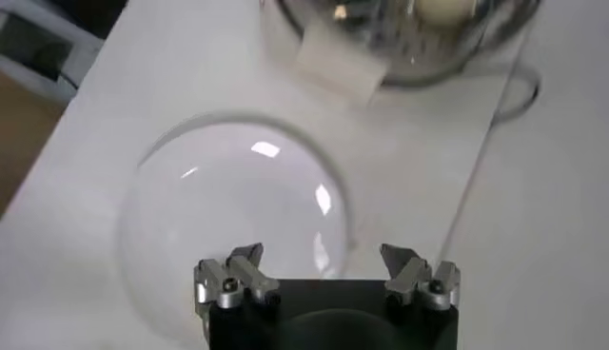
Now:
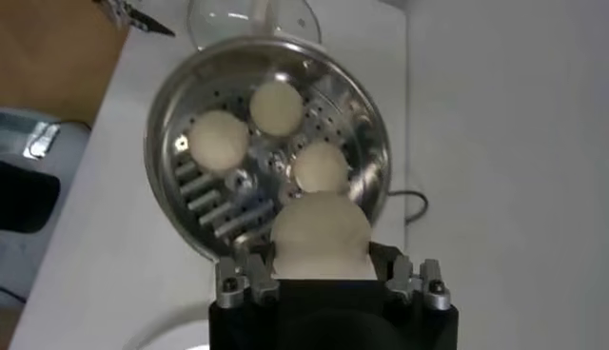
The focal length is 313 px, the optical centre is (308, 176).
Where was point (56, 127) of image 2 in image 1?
out of view
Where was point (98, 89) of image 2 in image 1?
out of view
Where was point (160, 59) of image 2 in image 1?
out of view
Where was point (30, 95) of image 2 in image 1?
out of view
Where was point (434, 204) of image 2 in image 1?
[546, 90]
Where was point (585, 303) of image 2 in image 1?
out of view
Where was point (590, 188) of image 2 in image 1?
out of view
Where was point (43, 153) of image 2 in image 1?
out of view
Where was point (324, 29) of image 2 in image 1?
out of view
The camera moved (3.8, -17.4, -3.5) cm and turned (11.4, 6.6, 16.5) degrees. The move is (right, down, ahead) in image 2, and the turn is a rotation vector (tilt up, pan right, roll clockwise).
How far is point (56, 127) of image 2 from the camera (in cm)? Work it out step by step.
Same point in image 1: out of view, so can't triangulate
Depth by eye ≈ 100.9 cm
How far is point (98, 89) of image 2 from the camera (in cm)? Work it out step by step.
Same point in image 1: out of view, so can't triangulate
Depth by eye ≈ 130.8 cm
